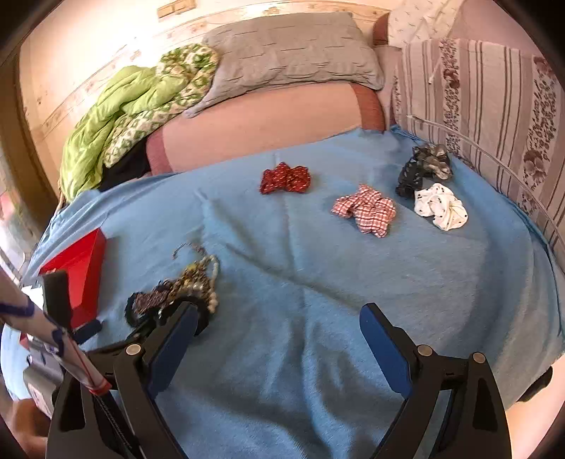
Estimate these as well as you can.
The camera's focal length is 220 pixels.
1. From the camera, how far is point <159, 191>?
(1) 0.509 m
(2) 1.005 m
1
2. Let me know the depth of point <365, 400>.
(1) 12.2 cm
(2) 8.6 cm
1
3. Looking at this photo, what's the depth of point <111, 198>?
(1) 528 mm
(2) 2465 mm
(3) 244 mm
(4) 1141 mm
1
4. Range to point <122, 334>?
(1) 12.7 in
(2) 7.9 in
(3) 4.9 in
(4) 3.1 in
2
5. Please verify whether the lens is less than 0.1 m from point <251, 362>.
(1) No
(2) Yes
1
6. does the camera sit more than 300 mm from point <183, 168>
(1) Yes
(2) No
1
